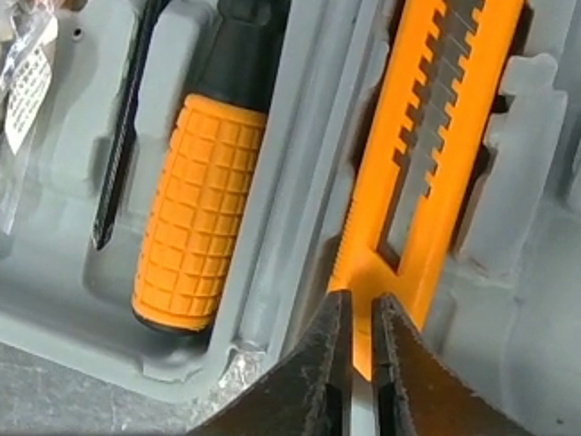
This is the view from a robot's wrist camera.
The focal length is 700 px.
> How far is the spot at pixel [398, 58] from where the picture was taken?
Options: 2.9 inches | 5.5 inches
5.5 inches
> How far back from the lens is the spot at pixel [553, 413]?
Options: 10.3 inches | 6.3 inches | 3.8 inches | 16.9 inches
6.3 inches
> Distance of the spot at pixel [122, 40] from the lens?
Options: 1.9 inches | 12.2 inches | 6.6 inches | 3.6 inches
6.6 inches
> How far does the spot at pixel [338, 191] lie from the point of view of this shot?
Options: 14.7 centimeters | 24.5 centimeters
14.7 centimeters
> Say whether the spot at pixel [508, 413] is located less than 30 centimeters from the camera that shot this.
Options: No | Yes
Yes
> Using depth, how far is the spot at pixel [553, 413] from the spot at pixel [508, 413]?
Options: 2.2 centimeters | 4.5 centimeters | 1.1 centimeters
1.1 centimeters
